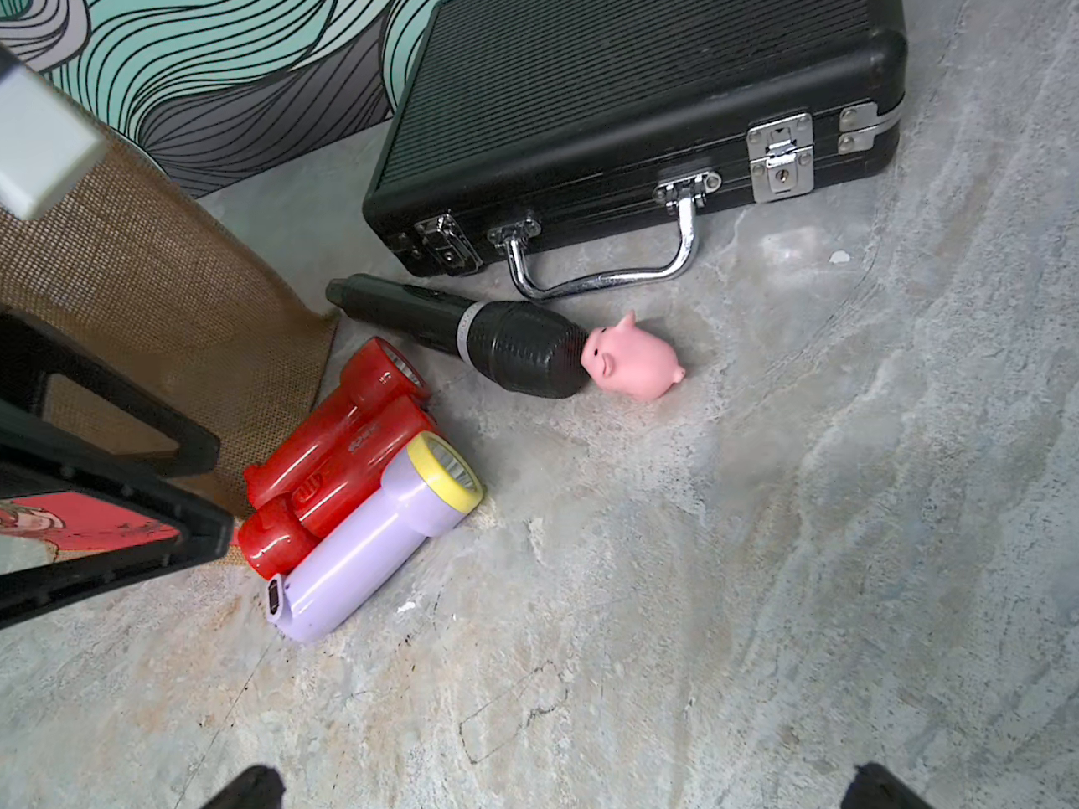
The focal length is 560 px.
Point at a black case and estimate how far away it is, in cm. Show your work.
Pixel: (588, 89)
Opposite edges: (391, 127), (896, 127)
Size in pixels = 896 - 391 = 505 px
Actual size ~ 29.7 cm
Depth = focal length * actual size / size in pixels = 560 * 29.7 / 505 = 32.9 cm
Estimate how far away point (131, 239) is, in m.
0.31
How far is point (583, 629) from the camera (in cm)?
25.6
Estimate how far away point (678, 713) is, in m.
0.23
